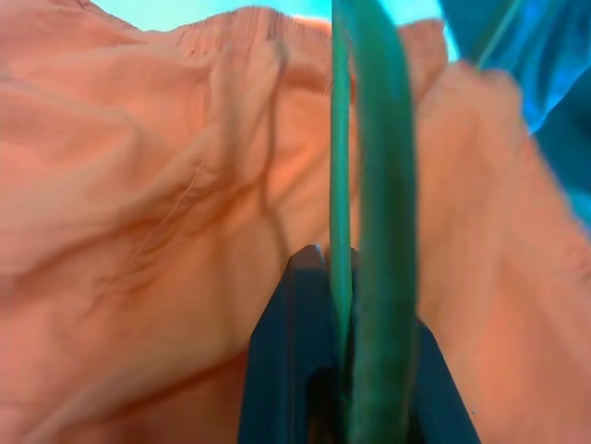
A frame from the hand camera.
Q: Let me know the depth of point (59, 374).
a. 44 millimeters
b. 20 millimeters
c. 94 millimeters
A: c
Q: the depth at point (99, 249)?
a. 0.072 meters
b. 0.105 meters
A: b
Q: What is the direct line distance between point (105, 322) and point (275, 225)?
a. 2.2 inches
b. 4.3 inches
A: a
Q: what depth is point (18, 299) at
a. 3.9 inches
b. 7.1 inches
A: a
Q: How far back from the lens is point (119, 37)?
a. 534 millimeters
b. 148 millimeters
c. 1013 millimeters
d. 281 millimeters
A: b
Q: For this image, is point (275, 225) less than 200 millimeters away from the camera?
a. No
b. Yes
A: b
